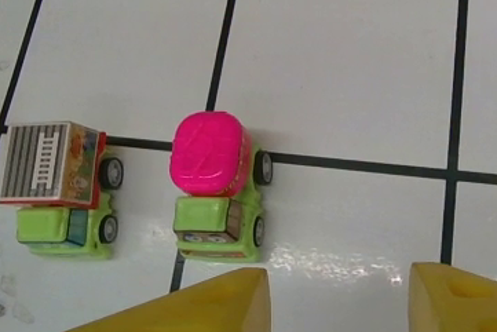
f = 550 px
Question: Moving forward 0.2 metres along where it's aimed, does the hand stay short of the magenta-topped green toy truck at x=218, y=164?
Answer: Nope

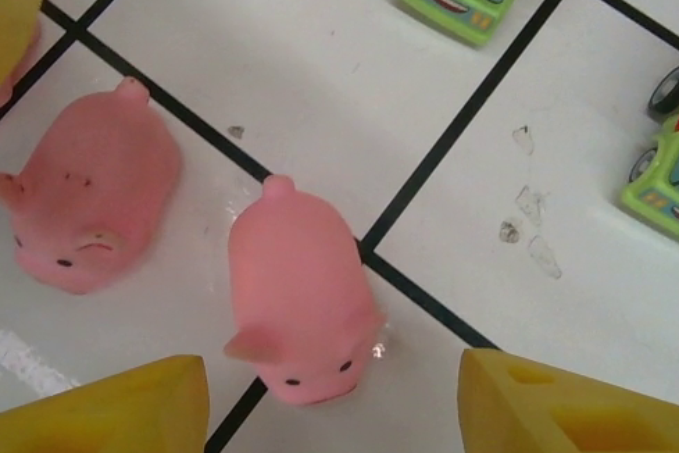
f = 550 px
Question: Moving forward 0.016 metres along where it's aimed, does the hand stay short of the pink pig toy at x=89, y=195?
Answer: Yep

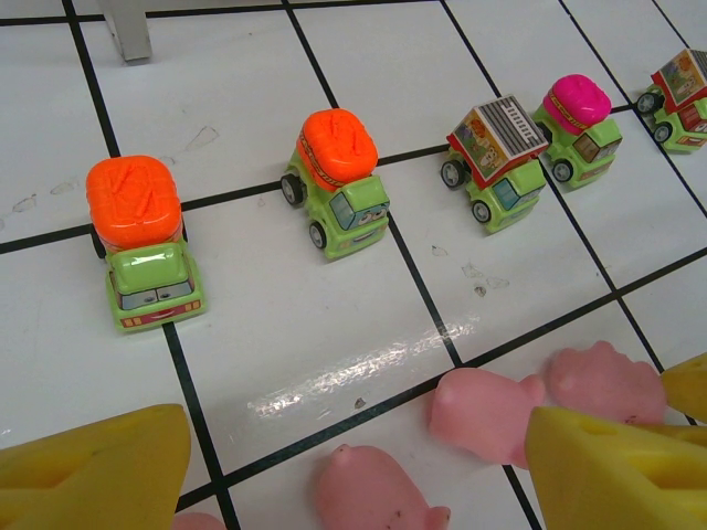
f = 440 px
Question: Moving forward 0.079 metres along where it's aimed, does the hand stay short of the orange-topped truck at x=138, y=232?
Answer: Nope

